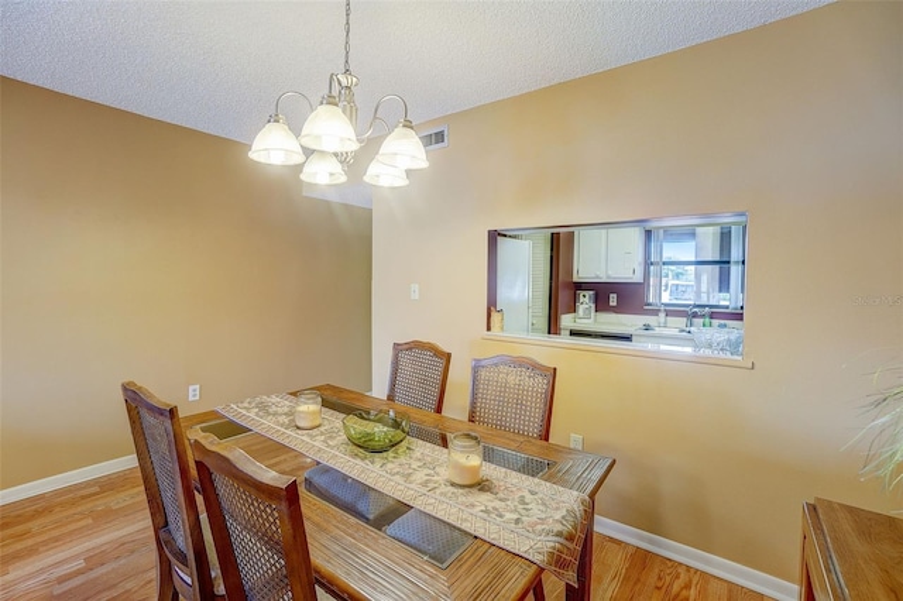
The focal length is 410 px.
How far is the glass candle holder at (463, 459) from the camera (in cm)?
119.1
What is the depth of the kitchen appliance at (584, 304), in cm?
406.2
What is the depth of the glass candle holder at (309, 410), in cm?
162.8
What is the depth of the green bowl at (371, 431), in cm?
143.2
